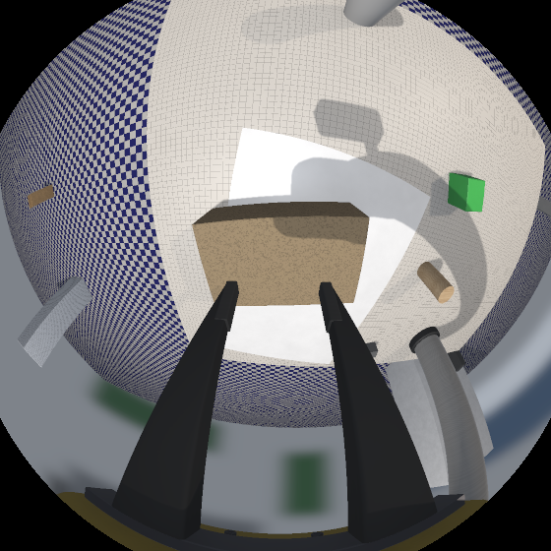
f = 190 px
the camera and point (422,213) less than 10 centimetres apart? Write 1 for yes and 0 for no.
0
In this picture, how far from the camera is the cylinder @ (435,281)? Round it. Write numbers in words.
twenty-three centimetres
Of the cube @ (372,348) and the block @ (465,192), which is a longer way from the camera?
the cube
Find the distance between the box @ (282,250) and the camera. Round it. Write numbers in words.
nineteen centimetres
Answer this for the image: point (246,202) closer to the camera than point (336,164)? Write 1 for yes and 0 for no.
0
Between point (107,185) and point (363,90), which is further from where the shot was taken?
point (107,185)
